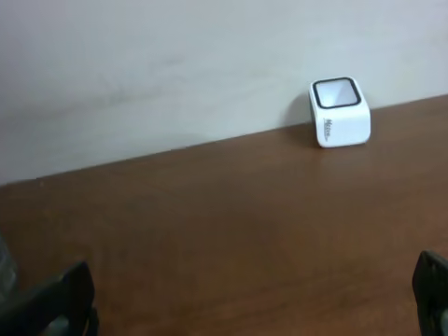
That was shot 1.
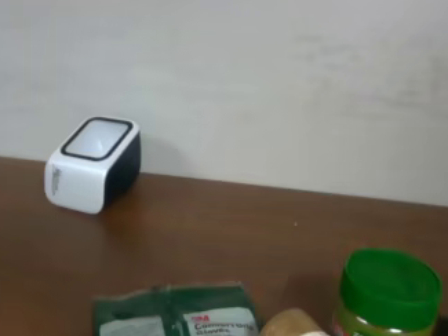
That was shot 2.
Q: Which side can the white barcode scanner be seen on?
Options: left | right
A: left
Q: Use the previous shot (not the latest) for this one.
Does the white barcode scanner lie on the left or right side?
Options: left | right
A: right
